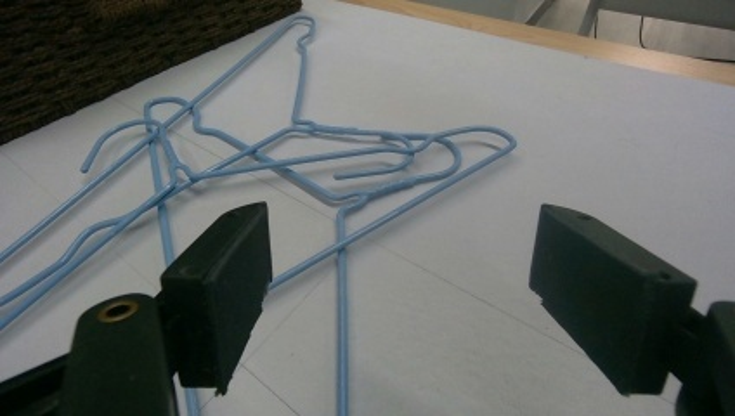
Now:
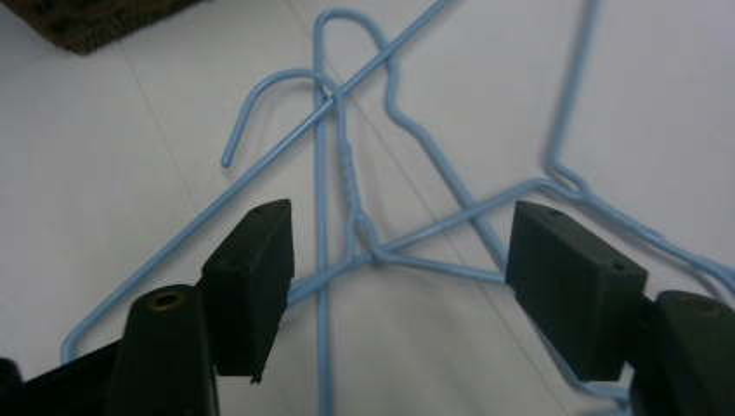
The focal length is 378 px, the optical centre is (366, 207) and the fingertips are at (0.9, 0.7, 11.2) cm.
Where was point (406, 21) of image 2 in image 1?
[201, 93]
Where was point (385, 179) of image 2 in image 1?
[196, 154]
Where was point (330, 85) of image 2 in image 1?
[156, 124]
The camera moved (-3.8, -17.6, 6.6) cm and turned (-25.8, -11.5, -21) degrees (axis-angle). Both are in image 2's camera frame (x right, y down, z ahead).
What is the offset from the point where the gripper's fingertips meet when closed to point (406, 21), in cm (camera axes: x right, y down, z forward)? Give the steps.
Match in image 1: (201, 93)
Lens distortion: small
Without the rotation = (201, 93) rotated by (25.8, 11.5, 21) degrees = (347, -179)
Parallax in y = -179 - 21 = -200 px
Pixels from centre = -179 - 207 = -386 px
Depth = (focal length × move down - pixels from centre × move ahead) / parallax = (378 × (-17.6) - (-386) × 6.6) / (-200) = (-6652.8 - (-2547.6)) / (-200) = -4105.2 / (-200) = 20.5 cm
Right of the camera = (x - centre x) × depth / focal length = (406 - 366) × 20.5 / 378 = 2.2 cm
Down from the camera = (y - centre y) × depth / focal length = (21 - 207) × 20.5 / 378 = -10.1 cm
Offset = (right, down, depth) - fingertips = (2.2, -10.1, 20.5) - (0.9, 0.7, 11.2) = (1.3, -10.8, 9.3) cm
Would closing now pinch that exact spot? no
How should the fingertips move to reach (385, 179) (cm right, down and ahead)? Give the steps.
Match in image 1: (196, 154)
Lens distortion: small
Without the rotation = (196, 154) rotated by (25.8, 11.5, 21) degrees = (322, -89)
Parallax in y = -89 - 179 = -268 px
Pixels from centre = -89 - 207 = -296 px
Depth = (focal length × move down - pixels from centre × move ahead) / parallax = (378 × (-17.6) - (-296) × 6.6) / (-268) = (-6652.8 - (-1953.6)) / (-268) = -4699.2 / (-268) = 17.5 cm
Right of the camera = (x - centre x) × depth / focal length = (385 - 366) × 17.5 / 378 = 0.9 cm
Down from the camera = (y - centre y) × depth / focal length = (179 - 207) × 17.5 / 378 = -1.3 cm
Offset = (right, down, depth) - fingertips = (0.9, -1.3, 17.5) - (0.9, 0.7, 11.2) = (0.0, -2.0, 6.3) cm
Would closing now pinch that exact spot? no
